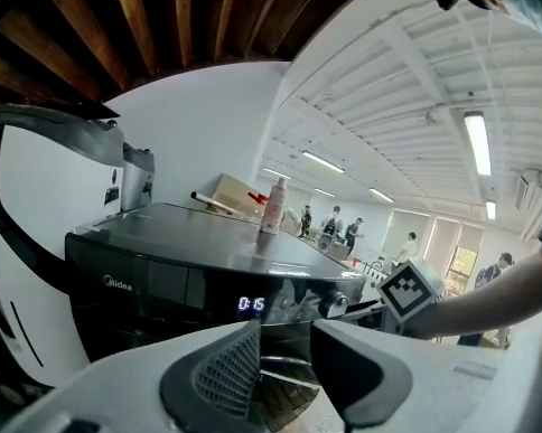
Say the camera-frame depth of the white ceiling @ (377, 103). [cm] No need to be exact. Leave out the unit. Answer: 180
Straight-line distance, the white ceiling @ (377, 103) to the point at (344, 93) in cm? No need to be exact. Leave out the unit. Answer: 46
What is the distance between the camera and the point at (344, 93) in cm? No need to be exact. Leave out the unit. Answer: 190
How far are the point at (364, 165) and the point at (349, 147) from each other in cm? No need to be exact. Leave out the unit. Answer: 85
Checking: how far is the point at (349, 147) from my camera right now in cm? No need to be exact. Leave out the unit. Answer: 325
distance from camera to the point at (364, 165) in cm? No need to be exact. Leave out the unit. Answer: 377
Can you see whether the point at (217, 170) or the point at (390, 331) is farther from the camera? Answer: point at (217, 170)
